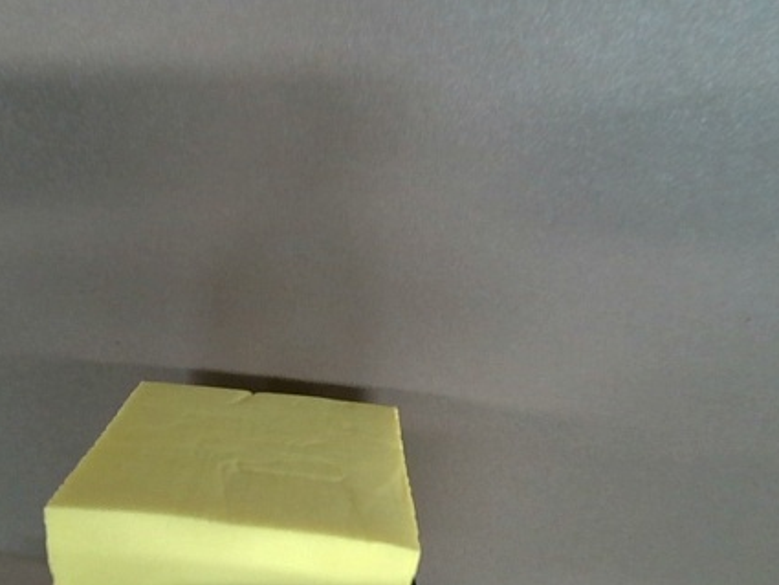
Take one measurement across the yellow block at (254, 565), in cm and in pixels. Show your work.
Physical size: about 5.9 cm
Endpoints: (50, 565), (415, 565)
Apparent size = 415 - 50 = 365 px
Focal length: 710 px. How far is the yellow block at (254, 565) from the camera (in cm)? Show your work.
Distance from the camera = focal length * physical size / apparent size = 710 * 5.9 / 365 = 11.5 cm
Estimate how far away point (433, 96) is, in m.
0.16
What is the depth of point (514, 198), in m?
0.17
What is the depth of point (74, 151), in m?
0.17
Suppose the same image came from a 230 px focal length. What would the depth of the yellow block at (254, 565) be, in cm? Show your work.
Distance from the camera = focal length * physical size / apparent size = 230 * 5.9 / 365 = 3.7 cm
